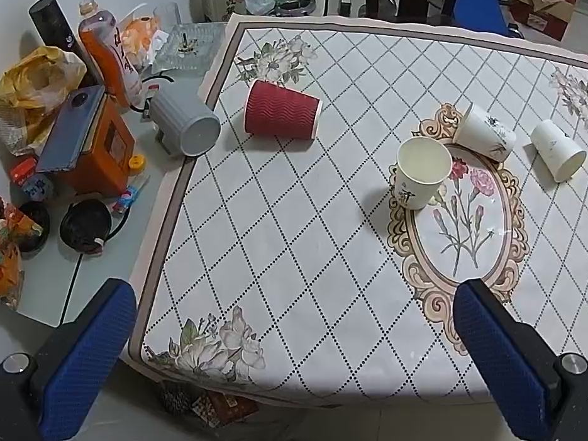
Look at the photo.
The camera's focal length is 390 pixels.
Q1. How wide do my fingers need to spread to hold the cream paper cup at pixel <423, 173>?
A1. 6.5 cm

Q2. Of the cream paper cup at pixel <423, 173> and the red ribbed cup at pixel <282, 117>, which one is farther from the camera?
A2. the red ribbed cup

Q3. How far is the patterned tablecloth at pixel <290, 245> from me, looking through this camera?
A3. 51.5 cm

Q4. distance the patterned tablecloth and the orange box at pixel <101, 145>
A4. 30.8 cm

